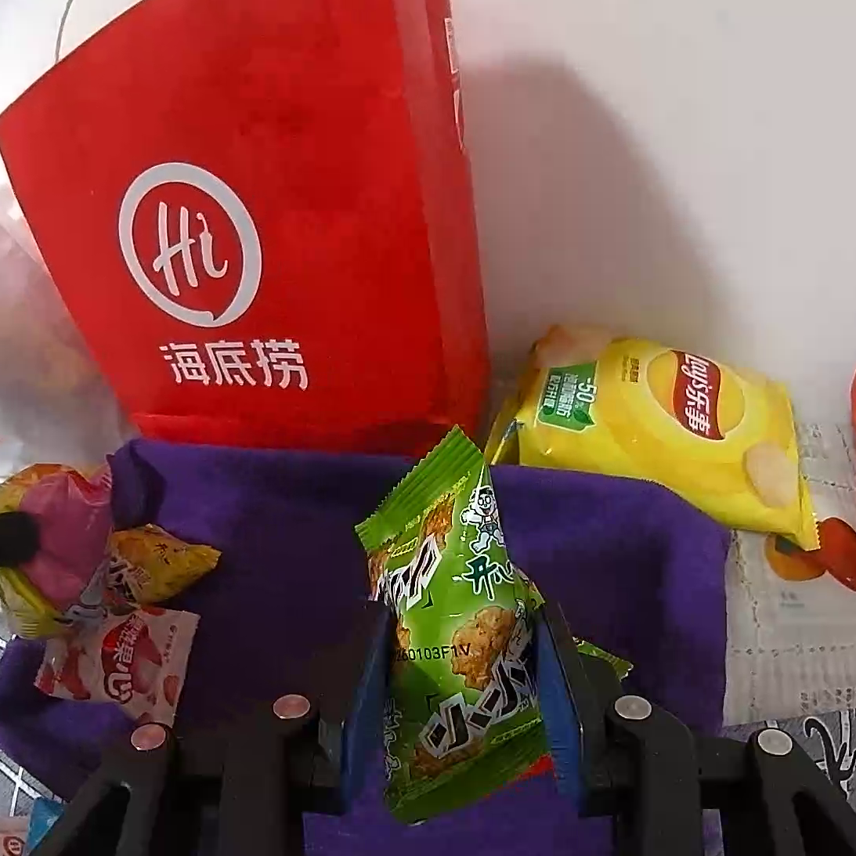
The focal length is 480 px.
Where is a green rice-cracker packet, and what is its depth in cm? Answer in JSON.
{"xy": [446, 569], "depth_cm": 10.5}
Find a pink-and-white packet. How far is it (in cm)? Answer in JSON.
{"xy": [120, 656], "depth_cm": 17.1}
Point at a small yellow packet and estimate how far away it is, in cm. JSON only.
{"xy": [164, 567], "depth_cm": 21.0}
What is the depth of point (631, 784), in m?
0.063
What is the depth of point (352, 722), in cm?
7.5
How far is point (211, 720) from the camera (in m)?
0.180
